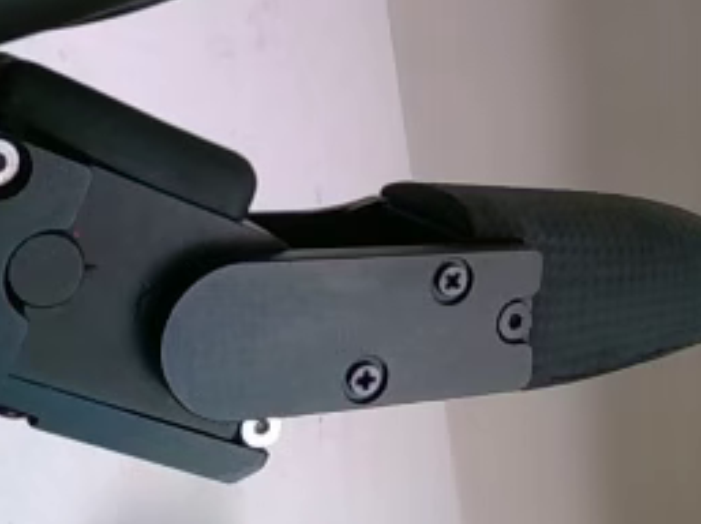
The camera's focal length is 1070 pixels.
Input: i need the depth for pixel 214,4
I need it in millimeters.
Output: 401 millimeters
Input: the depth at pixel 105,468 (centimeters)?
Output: 33.7 centimeters
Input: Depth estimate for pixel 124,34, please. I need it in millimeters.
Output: 340 millimeters
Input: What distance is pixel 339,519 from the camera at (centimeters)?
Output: 55.0 centimeters
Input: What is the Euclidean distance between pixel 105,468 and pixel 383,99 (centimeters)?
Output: 31.4 centimeters
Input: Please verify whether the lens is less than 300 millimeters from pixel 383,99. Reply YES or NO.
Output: NO
